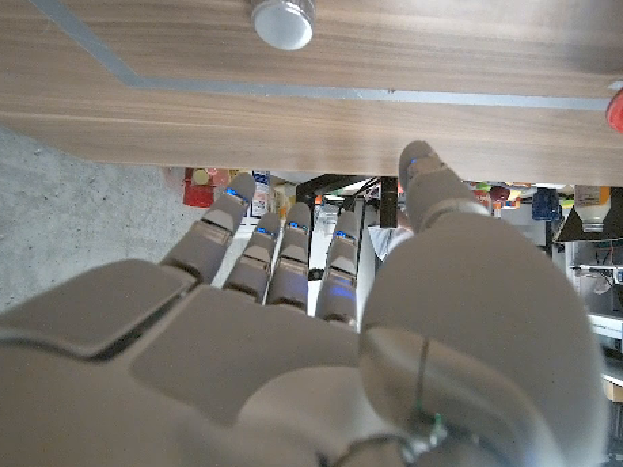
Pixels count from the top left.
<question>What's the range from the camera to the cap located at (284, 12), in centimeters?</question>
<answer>17.4 cm</answer>
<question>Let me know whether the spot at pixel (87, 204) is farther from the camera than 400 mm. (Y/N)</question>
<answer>Y</answer>
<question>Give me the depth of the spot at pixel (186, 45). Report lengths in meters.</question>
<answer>0.232 m</answer>
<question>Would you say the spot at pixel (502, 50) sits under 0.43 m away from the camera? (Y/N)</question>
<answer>Y</answer>
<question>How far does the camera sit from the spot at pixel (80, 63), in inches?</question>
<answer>10.5 in</answer>
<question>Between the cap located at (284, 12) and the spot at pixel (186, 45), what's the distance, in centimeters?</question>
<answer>9.5 cm</answer>
